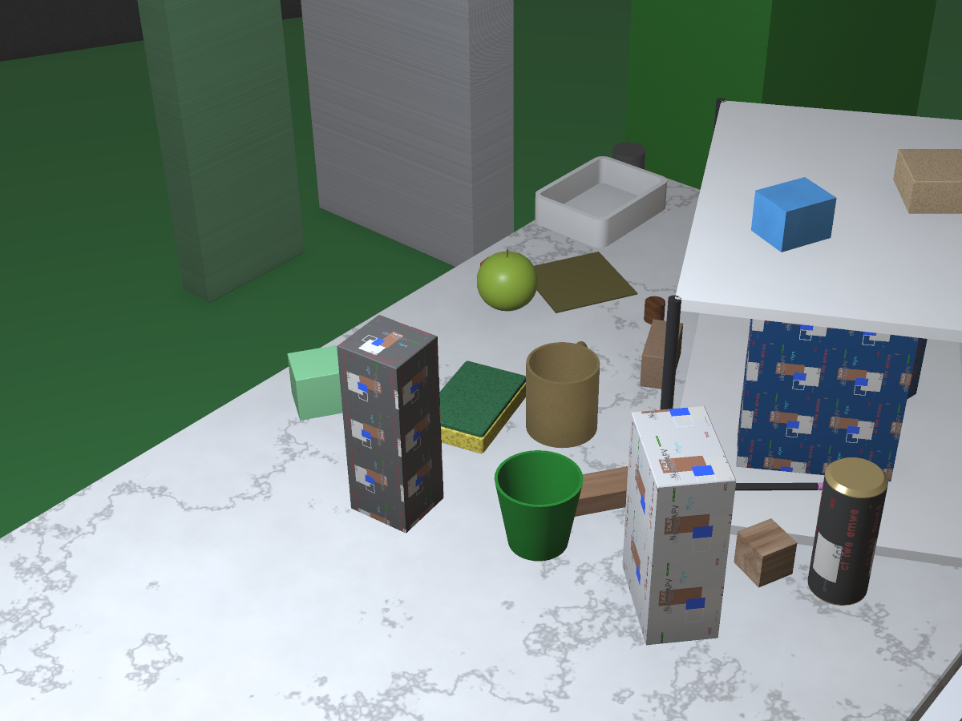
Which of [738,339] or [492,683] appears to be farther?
[738,339]

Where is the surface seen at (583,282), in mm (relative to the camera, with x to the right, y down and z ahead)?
(125, -96, 1716)

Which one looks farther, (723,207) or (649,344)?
(649,344)

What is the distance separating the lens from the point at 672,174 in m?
2.75

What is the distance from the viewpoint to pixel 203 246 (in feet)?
9.15

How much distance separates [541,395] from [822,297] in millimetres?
331

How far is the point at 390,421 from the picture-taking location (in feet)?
4.18

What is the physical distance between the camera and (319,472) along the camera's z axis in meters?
1.42

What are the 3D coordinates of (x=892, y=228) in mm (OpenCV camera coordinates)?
(382, -122, 1301)

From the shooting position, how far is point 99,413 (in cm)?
255.8

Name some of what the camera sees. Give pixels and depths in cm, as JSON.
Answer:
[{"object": "block", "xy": [793, 214], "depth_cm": 125.0}, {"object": "cup", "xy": [538, 486], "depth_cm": 133.8}]

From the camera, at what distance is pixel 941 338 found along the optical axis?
1.17 metres

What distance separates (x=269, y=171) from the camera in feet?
9.36

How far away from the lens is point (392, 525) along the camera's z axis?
1.35 meters

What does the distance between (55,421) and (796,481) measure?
1584mm

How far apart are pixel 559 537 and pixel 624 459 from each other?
0.556 ft

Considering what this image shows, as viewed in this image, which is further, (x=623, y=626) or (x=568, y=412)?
(x=568, y=412)

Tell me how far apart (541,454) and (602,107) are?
2427mm
